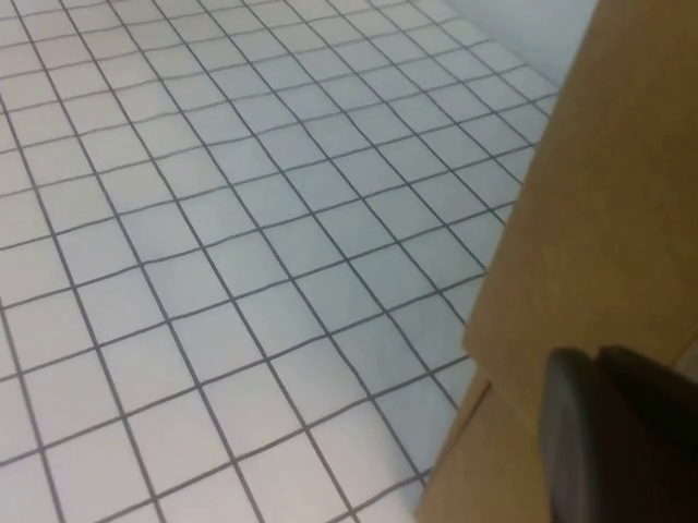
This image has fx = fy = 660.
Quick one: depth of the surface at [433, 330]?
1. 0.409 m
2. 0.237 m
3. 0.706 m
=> 1
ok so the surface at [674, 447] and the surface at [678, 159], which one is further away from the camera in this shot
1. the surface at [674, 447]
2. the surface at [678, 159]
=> 2
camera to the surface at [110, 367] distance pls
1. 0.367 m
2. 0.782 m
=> 1
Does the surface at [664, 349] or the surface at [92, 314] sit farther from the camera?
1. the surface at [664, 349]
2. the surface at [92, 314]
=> 2
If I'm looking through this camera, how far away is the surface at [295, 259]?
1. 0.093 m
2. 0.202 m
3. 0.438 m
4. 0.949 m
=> 3
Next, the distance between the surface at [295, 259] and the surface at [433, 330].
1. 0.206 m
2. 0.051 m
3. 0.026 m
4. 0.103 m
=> 4
